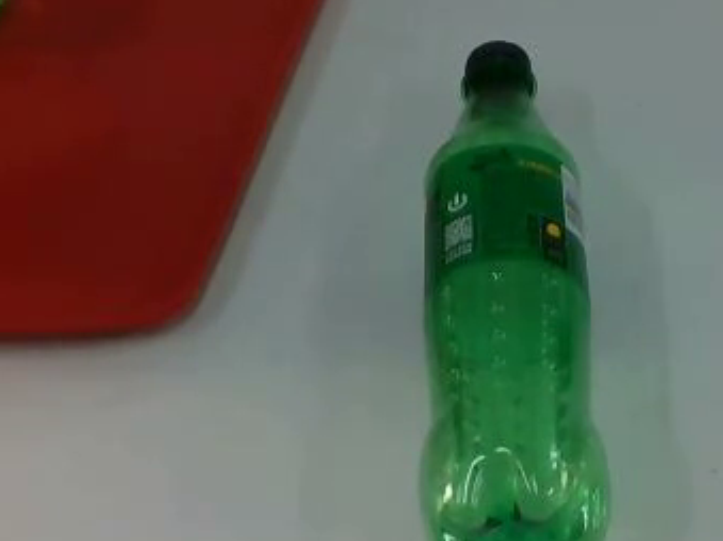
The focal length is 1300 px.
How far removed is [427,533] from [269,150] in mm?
215

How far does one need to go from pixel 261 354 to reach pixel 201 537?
0.083 meters

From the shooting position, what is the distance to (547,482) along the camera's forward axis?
411 mm

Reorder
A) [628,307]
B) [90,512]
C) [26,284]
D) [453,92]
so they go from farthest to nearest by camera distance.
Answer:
[453,92]
[26,284]
[628,307]
[90,512]

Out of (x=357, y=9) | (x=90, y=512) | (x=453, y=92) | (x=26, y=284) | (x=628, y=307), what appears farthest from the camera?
(x=357, y=9)

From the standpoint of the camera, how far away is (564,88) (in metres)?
0.597

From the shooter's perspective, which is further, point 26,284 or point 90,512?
point 26,284

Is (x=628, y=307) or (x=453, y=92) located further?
(x=453, y=92)

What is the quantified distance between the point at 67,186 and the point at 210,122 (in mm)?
70

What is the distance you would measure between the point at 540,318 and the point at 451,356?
0.033 meters

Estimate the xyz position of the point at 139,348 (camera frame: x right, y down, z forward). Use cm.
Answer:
(-8.7, 3.1, 51.7)

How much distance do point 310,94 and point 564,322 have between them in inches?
8.69

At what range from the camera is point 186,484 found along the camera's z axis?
47.0cm

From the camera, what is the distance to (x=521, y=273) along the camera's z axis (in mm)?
441

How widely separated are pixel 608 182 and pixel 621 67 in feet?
0.253

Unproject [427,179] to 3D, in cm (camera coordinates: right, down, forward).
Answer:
(2.5, -3.5, 50.1)

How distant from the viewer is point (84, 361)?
51.6 cm

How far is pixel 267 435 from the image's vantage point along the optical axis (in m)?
0.481

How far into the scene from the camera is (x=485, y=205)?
1.529ft

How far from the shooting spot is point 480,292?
0.440m

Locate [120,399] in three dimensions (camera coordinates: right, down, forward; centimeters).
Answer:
(-9.2, 4.9, 50.1)

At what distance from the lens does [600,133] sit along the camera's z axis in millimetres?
574
